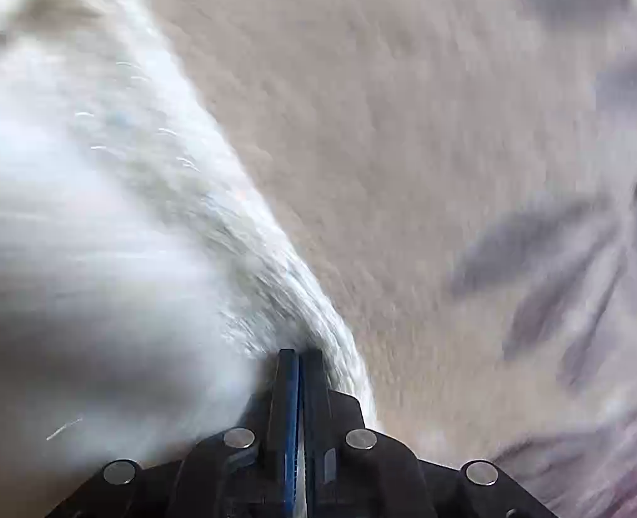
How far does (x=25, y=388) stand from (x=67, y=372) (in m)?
0.020

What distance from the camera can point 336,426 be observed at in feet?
0.258

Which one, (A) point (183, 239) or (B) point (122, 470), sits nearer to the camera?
(B) point (122, 470)

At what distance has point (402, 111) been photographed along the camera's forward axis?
98 millimetres

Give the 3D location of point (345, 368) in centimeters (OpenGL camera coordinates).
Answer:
(0.8, -3.2, -11.0)

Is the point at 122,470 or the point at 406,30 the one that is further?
the point at 406,30

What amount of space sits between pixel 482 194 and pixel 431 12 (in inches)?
2.19

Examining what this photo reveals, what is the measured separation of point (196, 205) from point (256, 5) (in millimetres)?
56

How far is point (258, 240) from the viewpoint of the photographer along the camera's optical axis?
99mm

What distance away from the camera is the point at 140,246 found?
0.089m

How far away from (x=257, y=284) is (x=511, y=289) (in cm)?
8.5

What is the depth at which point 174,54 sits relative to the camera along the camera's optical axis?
0.285 ft

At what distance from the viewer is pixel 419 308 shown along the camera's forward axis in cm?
11.9

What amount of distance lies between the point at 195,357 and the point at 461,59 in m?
0.111

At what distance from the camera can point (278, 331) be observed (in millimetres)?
103

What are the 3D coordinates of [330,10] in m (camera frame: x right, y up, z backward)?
(0.004, 0.066, -0.087)

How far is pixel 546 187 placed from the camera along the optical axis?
0.109 m

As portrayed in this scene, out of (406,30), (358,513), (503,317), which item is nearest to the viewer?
(358,513)

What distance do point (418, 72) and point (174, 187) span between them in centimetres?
7.1

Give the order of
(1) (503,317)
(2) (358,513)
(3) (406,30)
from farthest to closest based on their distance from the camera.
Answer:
(1) (503,317), (3) (406,30), (2) (358,513)

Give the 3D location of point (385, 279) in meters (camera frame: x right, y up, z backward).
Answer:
(0.020, -0.006, -0.114)

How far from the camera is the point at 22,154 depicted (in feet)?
0.240

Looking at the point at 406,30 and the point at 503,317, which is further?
the point at 503,317
